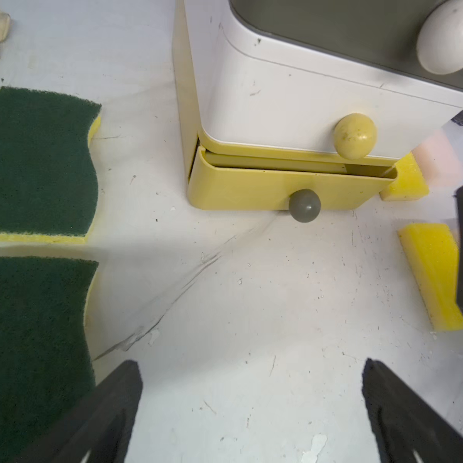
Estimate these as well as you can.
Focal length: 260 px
What distance separates the yellow drawer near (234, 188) from the camera, in millimeters? Return JSON.
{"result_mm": 210}

Report the horizontal and vertical correction that brings the gripper in line with the yellow drawer. Use millimeters. Return JSON. Count right and up as positive.
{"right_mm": -17, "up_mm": 19}

